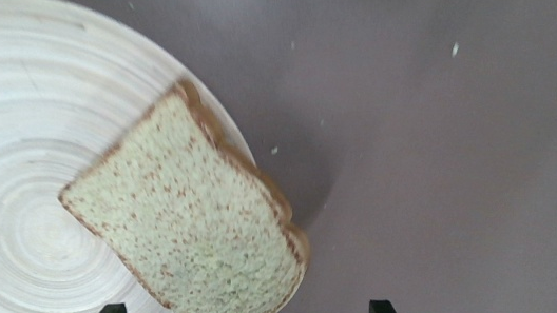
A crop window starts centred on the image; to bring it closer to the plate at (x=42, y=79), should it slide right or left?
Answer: Left.
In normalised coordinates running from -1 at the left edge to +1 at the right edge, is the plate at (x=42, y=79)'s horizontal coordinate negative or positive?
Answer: Negative.
